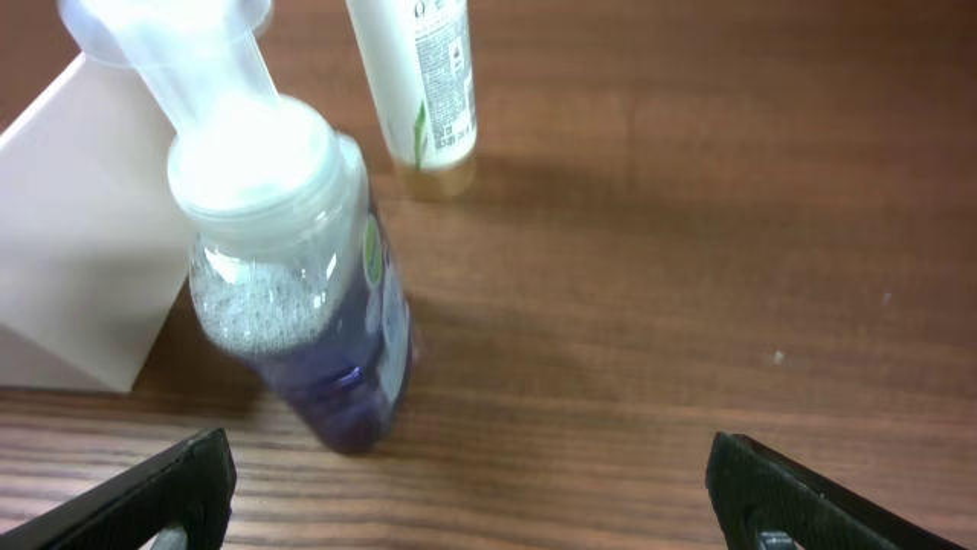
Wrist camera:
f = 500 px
Please give the horizontal and the vertical move that line up the jaws with the spot @ x=415, y=84. Answer in millimeters. Roughly is fine.
31 to the left; 56 up
What's the remaining forward stroke to the pump bottle @ x=298, y=275 in millimeters? Roughly is fine.
44
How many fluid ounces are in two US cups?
16 fluid ounces
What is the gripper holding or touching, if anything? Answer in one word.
Nothing
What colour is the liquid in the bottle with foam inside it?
Dark purple
How far forward, along the gripper's axis, is the spot @ x=415, y=84 from the tips of the jaws in millimeters? Roughly is fine.
164
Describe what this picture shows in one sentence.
A clear bottle of purple liquid with a white top, a second white bottle and a white box-like object are on a brown wooden surface, with two dark gripper fingers at the bottom of the view.
